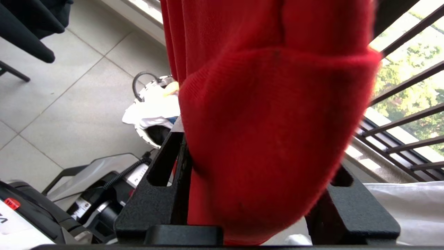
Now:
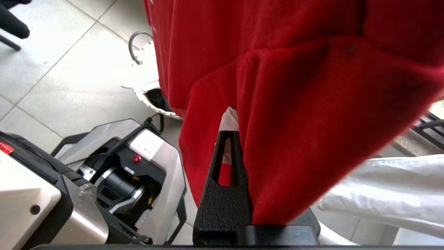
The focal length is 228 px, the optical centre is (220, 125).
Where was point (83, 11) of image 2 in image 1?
[92, 47]
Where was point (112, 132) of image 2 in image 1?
[110, 166]
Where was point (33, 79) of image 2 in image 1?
[38, 109]
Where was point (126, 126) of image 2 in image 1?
[125, 161]
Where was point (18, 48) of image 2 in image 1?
[27, 80]
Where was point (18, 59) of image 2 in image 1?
[27, 90]
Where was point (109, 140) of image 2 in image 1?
[107, 173]
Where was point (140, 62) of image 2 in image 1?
[142, 100]
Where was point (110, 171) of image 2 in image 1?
[105, 204]
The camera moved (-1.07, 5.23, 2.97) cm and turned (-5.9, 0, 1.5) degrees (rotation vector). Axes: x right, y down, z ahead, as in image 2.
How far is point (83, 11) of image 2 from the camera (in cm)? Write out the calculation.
In image 1: (92, 47)
Lens distortion: small
With the camera's turn undone = (92, 47) rotated by (5.9, 0, -1.5) degrees = (84, 23)
Parallax in y = 23 − 11 = 12 px
Pixels from centre = 23 − 125 = -102 px
Depth = (focal length × move down − pixels from centre × move ahead) / parallax = (228 × 5.23 − (-102) × 2.97) / 12 = (1192.44 − (-302.94)) / 12 = 1495.38 / 12 = 124.6 cm
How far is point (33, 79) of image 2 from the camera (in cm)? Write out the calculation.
In image 1: (38, 109)
Lens distortion: small
With the camera's turn undone = (38, 109) rotated by (5.9, 0, -1.5) degrees = (35, 90)
Parallax in y = 90 − 79 = 11 px
Pixels from centre = 90 − 125 = -35 px
Depth = (focal length × move down − pixels from centre × move ahead) / parallax = (228 × 5.23 − (-35) × 2.97) / 11 = (1192.44 − (-103.95)) / 11 = 1296.39 / 11 = 117.9 cm
